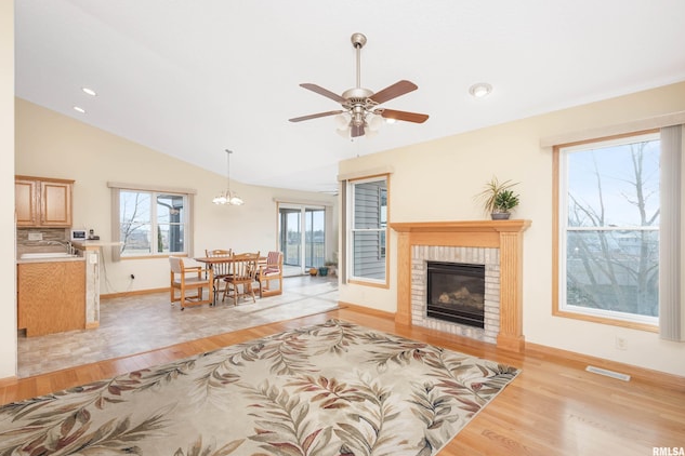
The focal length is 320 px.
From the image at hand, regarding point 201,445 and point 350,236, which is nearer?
point 201,445

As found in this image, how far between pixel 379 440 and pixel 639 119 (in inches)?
139

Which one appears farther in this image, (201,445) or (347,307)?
(347,307)

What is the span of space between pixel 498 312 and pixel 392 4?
3.36m

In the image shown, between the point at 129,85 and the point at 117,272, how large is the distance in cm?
381

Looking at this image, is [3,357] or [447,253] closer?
[3,357]

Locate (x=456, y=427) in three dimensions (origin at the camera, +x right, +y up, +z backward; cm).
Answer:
(78, -137, -217)

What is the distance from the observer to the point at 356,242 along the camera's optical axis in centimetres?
573

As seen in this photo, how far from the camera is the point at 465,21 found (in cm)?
246

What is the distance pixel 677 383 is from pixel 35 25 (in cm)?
719

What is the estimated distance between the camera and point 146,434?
2.06 metres

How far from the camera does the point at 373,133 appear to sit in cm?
259

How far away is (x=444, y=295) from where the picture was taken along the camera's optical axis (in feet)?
14.4

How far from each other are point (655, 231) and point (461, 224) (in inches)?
68.4

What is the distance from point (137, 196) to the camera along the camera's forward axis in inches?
264

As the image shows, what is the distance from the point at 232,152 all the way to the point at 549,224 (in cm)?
547

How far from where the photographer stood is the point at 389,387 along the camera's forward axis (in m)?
2.70

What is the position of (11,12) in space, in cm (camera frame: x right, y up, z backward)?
(-287, 187, -274)

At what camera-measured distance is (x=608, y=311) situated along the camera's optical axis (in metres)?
3.19

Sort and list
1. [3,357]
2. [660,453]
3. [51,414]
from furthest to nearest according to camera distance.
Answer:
1. [3,357]
2. [51,414]
3. [660,453]

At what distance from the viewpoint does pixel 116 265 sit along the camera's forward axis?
20.7ft

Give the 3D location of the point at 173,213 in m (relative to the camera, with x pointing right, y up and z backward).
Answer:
(-3.86, 0.33, -7.22)

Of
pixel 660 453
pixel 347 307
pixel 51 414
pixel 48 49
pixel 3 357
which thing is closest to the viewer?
pixel 660 453
